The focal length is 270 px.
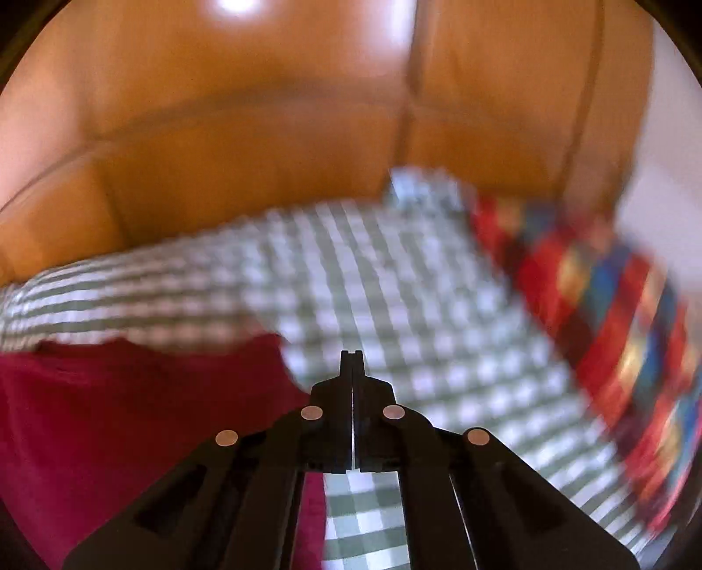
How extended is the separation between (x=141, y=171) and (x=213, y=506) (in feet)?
1.16

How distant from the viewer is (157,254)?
0.23m

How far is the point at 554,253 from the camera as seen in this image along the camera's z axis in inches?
7.69

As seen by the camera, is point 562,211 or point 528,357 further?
point 562,211

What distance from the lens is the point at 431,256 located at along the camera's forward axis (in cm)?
23.5

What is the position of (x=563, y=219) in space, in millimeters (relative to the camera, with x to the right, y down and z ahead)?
(235, -85, 224)

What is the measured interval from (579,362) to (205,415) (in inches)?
10.78

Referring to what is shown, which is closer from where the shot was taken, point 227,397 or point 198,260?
point 227,397

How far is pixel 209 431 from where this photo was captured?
0.13 meters

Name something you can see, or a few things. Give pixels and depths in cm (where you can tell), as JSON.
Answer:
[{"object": "checked cloth", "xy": [417, 307], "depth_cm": 20.5}, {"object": "white wall", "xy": [658, 197]}]

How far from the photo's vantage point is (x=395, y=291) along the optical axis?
0.21 m

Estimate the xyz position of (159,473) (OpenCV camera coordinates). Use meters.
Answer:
(-0.115, 0.107, 0.105)

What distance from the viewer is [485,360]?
179mm

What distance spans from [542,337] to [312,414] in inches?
7.97

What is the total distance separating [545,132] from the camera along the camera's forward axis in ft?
1.03

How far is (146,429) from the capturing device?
122 millimetres

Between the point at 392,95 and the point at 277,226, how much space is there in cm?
21.1
